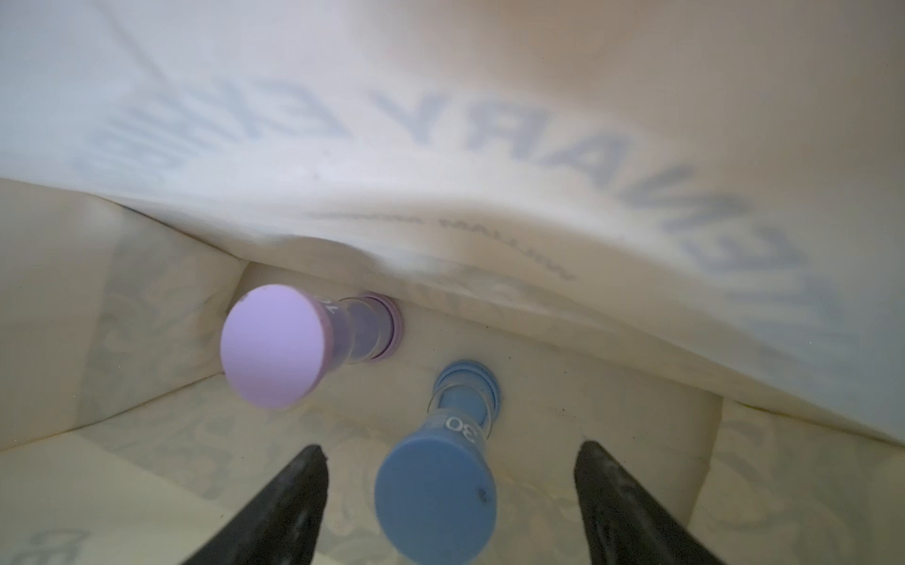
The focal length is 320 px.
What vertical jog, in the gripper frame, puts the fingertips in line with the blue hourglass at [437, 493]? 0.9 inches down.
how far left or right do the fingers have to go to be in line with the blue hourglass 0.2 inches left.
